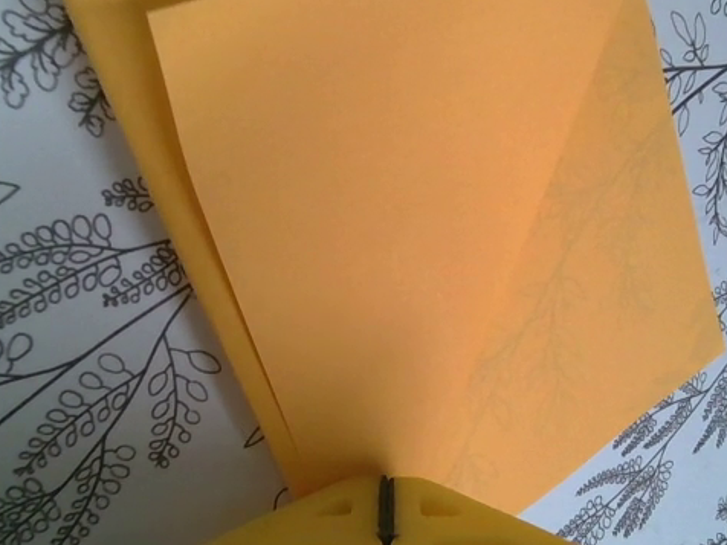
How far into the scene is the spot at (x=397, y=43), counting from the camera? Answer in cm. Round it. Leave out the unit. 9
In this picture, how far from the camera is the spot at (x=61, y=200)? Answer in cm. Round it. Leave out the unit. 7
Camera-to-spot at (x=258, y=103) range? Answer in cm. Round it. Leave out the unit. 8
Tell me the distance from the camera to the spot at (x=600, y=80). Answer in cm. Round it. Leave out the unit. 11
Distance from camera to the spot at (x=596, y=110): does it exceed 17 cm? Nope.
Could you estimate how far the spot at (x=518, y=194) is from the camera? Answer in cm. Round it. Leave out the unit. 10
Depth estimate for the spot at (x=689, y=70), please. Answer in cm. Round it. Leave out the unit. 12
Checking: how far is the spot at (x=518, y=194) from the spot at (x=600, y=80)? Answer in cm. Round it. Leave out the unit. 3
